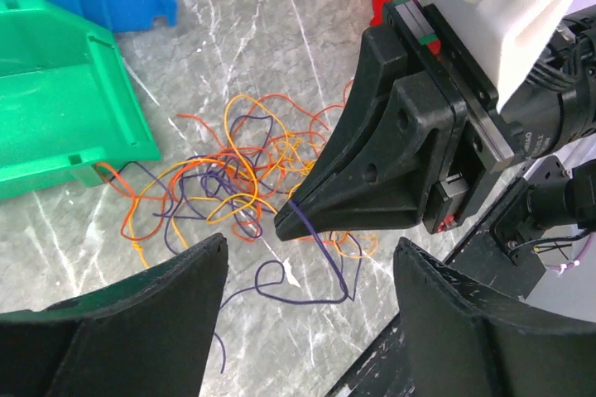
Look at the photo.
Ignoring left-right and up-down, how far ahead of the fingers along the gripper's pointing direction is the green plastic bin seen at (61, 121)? 16.3 cm.
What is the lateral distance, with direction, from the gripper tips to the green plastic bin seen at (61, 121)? Left 22.4 cm.
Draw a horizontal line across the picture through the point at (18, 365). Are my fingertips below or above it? Above.
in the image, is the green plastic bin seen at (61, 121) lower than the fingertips No.
